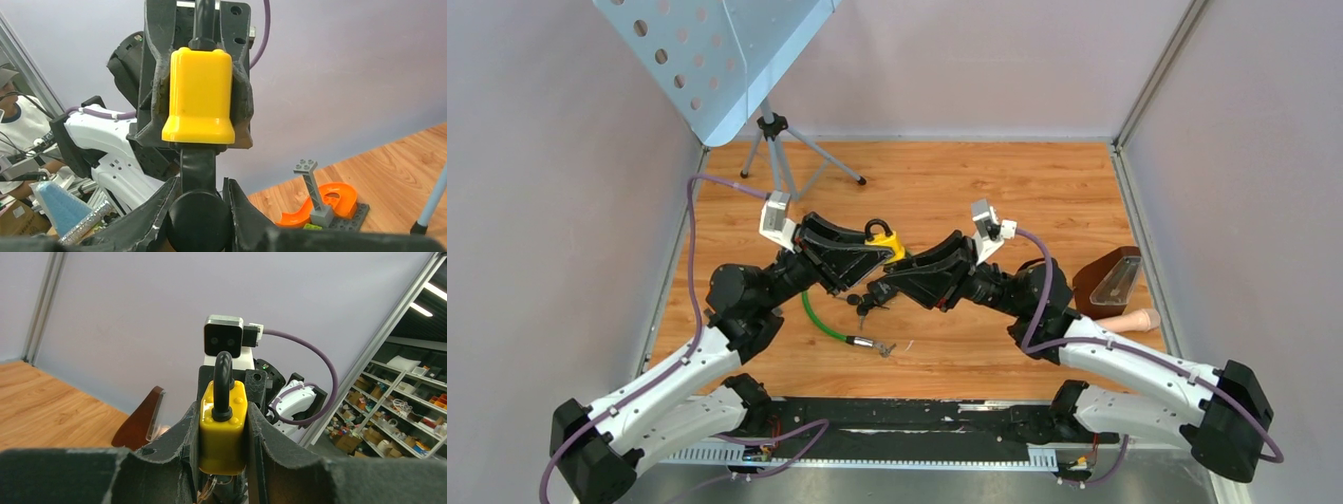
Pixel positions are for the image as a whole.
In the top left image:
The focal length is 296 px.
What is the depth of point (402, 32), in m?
0.653
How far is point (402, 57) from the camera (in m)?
0.675
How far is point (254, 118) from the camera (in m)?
0.738
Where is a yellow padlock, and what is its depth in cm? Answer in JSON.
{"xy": [198, 96], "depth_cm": 10.6}
